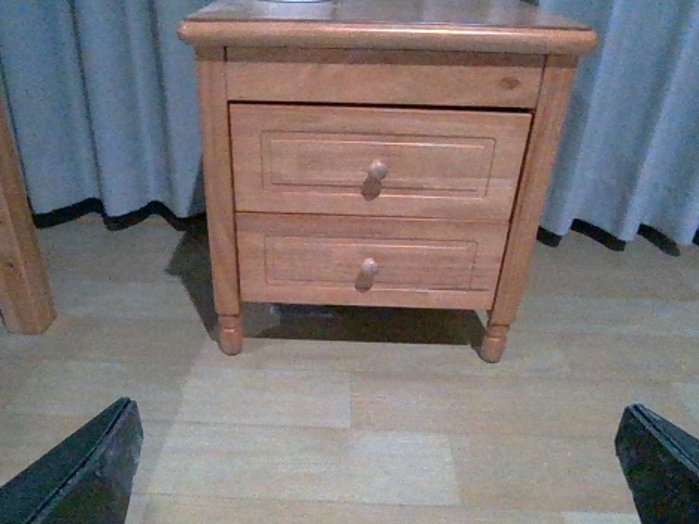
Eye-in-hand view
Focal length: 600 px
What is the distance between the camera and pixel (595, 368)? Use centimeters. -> I'd estimate 93.5 centimeters.
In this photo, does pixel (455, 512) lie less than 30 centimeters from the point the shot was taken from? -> No.
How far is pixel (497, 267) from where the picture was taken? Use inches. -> Close to 33.0 inches.
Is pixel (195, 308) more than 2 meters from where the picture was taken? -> No.
